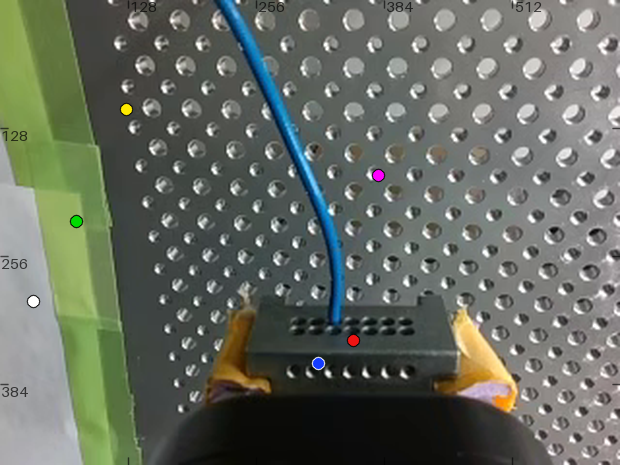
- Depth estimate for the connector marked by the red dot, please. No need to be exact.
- The connector marked by the red dot sits about 4 inches away.
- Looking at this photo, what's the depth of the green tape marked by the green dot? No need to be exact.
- 13 inches from the camera.
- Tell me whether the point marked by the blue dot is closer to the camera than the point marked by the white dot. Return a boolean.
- true
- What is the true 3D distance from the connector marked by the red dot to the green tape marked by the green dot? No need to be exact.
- Somewhere around 10 inches.
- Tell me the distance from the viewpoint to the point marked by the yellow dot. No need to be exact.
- That's 12 inches.
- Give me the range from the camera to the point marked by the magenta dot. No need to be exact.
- That's 11 inches.
